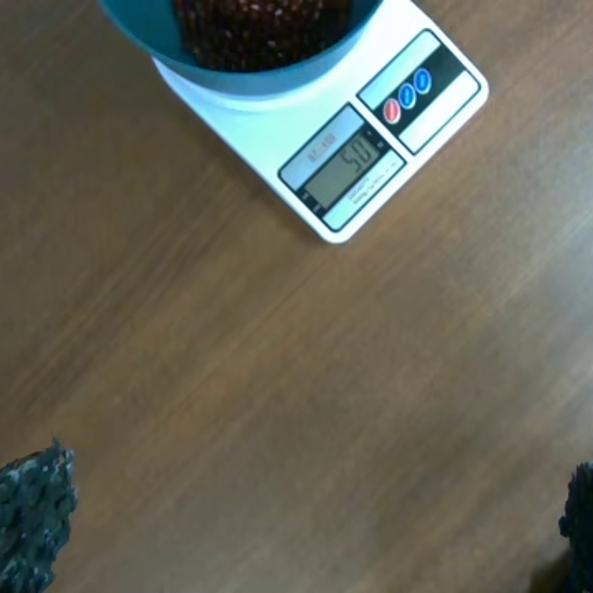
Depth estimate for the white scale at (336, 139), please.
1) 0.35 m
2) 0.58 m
1
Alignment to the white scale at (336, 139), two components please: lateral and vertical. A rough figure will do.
Right by 0.01 m and up by 0.01 m.
